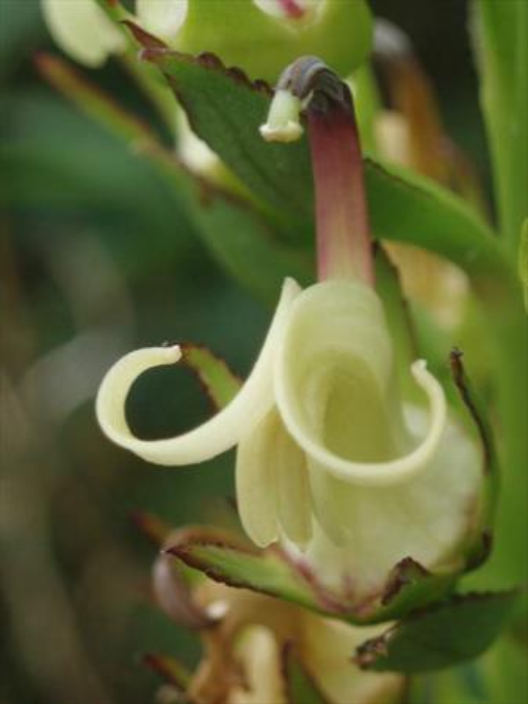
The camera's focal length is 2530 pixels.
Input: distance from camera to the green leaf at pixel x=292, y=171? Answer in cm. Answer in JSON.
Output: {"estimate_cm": 16}
